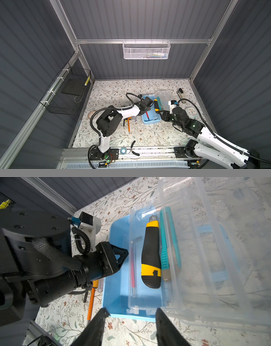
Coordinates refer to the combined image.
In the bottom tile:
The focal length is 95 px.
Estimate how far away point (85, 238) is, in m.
0.182
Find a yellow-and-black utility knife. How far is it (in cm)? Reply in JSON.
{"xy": [150, 253], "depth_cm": 19.2}
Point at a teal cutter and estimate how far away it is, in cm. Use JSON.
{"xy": [164, 253], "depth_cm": 18.2}
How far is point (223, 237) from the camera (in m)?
0.215
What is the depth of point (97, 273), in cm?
19.3
